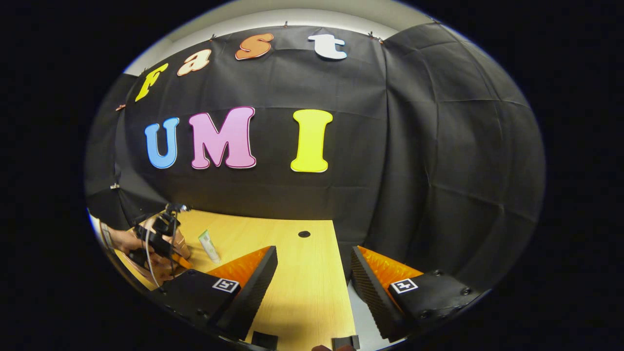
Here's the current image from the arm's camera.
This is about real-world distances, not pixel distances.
pixel column 321, row 116 to pixel column 274, row 96 straight line: 232 millimeters.
spatial distance pixel column 252, row 97 to pixel column 418, row 152: 778 millimeters.
distance between pixel column 318, row 148 and pixel column 383, row 160: 335 millimeters.
distance camera to pixel column 321, row 116: 624 millimeters.
further back: pixel column 383, row 160 or pixel column 252, row 97: Pixel column 383, row 160.
pixel column 382, row 75 distance to camera: 581 millimeters.
depth of pixel column 318, row 148: 670 millimeters.
